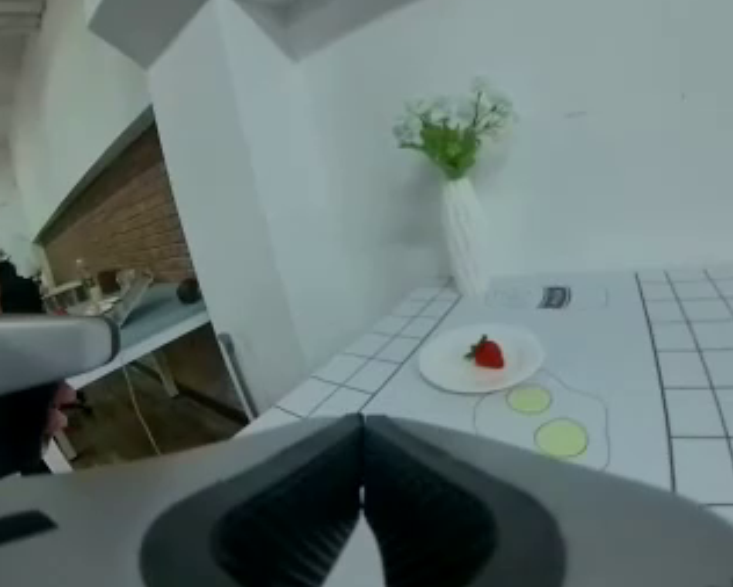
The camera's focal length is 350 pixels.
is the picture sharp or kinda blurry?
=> it's a bit soft and blurry, with not much fine detail.
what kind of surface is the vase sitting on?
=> a white tabletop with a black grid pattern
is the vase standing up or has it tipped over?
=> the vase is standing upright.
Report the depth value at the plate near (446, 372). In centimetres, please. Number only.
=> 41
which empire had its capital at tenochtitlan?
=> the aztec empire had its capital at tenochtitlan.
